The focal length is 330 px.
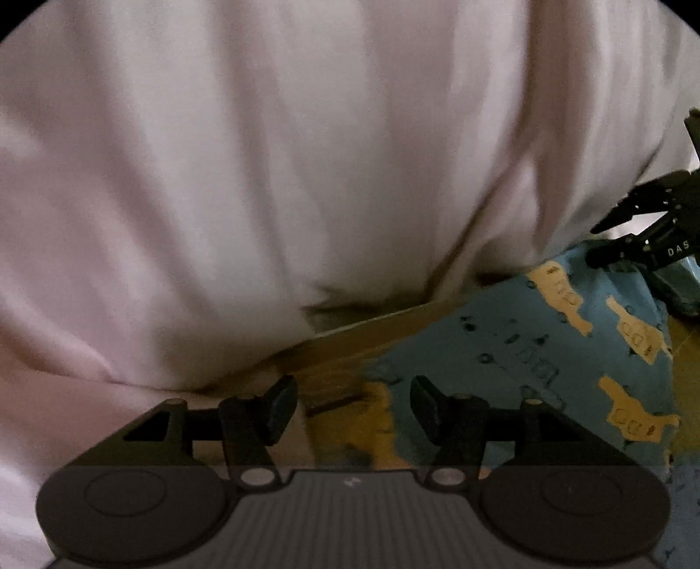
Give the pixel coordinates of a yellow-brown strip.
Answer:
(350,337)

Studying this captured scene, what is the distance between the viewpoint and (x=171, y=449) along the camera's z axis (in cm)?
6.3

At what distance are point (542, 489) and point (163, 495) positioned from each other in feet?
0.239

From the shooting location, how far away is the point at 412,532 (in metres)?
0.043

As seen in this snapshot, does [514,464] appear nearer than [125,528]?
No

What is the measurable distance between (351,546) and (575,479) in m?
0.047

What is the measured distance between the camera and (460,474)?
2.27 inches

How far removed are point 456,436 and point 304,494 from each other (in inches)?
1.70

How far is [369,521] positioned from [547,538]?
1.22 inches

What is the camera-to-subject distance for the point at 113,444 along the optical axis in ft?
0.193

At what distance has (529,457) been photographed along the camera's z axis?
2.41 inches

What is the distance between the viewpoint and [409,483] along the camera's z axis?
0.056m

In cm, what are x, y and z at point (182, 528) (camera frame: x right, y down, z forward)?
(-2.9, 3.8, 3.9)

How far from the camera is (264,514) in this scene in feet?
0.154

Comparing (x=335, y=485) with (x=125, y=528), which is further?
(x=335, y=485)

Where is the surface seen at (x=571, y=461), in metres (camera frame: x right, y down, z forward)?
(0.049, 0.037, 0.056)

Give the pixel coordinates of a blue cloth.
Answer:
(525, 350)

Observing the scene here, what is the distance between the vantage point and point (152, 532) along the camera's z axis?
0.120 ft

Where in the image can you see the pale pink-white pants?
[271, 184]
